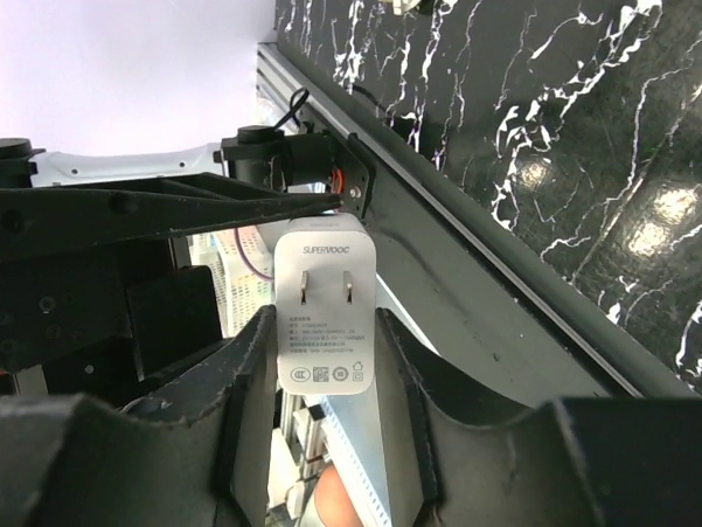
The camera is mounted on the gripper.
Operator: Euclidean distance, fingertips → the white rectangular plastic charger plug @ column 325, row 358 (inches)?
Robot: 0.6 inches
